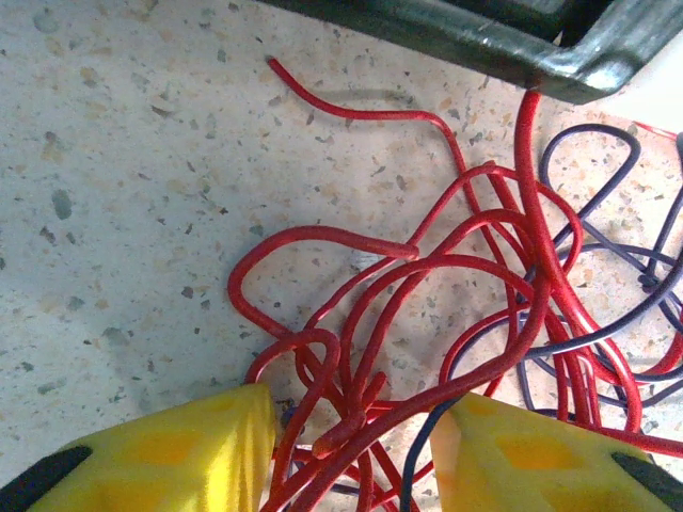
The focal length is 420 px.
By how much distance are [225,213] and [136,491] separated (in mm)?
52

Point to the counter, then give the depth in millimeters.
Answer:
[128, 213], 84 millimeters

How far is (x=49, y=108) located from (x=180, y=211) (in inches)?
1.20

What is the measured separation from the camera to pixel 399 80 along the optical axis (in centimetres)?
9.5

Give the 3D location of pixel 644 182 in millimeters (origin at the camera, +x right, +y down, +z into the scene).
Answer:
(85, -20, 115)

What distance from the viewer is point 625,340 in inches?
4.74

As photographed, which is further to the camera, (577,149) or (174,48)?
(577,149)

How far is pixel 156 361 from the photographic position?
0.291 ft

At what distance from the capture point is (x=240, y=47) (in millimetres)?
86

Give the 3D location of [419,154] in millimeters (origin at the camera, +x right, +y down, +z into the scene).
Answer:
(19, -24, 98)

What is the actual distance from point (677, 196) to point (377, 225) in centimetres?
9.2

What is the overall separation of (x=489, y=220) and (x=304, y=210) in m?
0.04

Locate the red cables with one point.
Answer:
(534,192)

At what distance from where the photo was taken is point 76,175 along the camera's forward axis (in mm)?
81

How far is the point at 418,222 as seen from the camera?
100 millimetres

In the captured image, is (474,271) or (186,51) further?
(474,271)

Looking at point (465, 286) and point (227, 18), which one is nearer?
point (227, 18)

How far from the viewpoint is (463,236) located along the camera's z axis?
9.7cm

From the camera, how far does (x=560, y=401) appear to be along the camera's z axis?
0.331 feet
